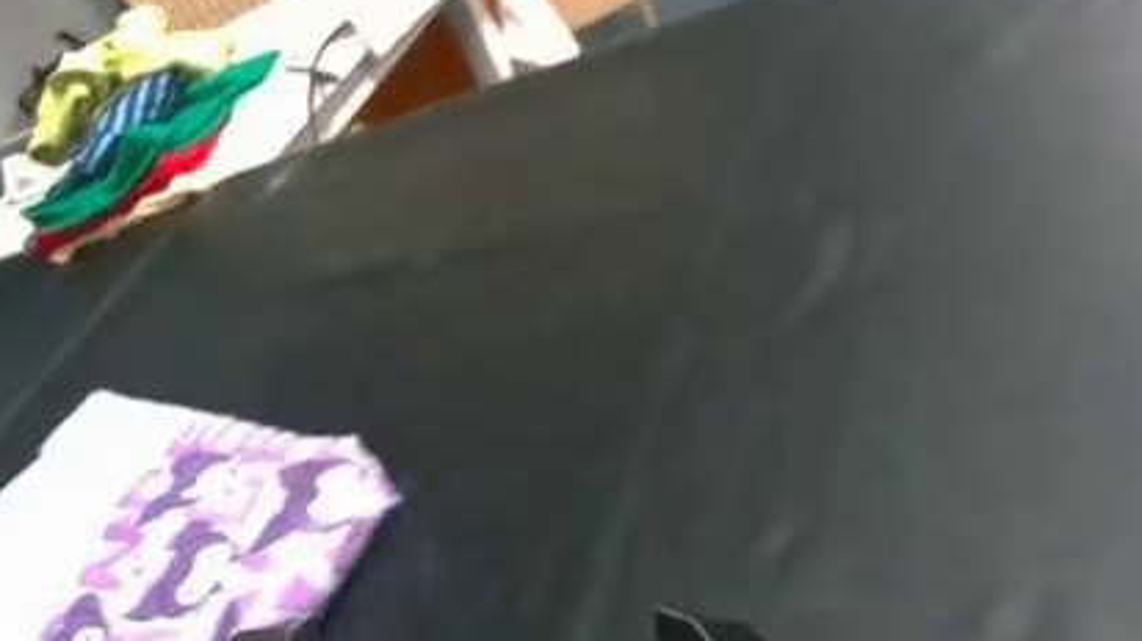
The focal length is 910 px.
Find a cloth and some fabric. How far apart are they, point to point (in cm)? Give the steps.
Cloth: at (172, 534), depth ≈ 36.8 cm
Fabric: at (87, 197), depth ≈ 89.4 cm
Gap across the image ≈ 36.0 cm
Depth gap = 89.4 - 36.8 = 52.6 cm
Straight-line distance = √(gap across the image² + depth gap²) = √(36.0² + 52.6²) = 63.7 cm
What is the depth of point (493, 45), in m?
1.231
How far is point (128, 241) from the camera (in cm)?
85.5
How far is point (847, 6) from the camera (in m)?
0.459
